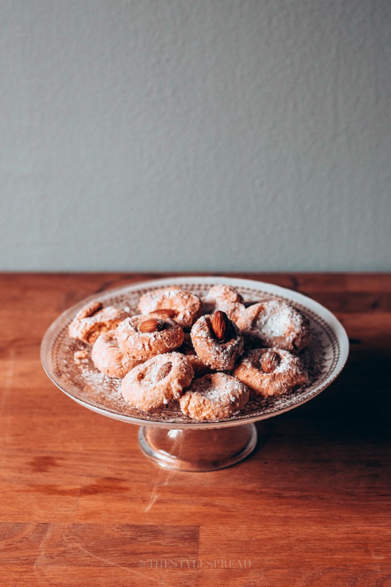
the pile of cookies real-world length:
155 mm
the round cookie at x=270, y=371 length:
49 mm
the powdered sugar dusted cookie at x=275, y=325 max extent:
53 mm
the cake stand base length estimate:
83 mm
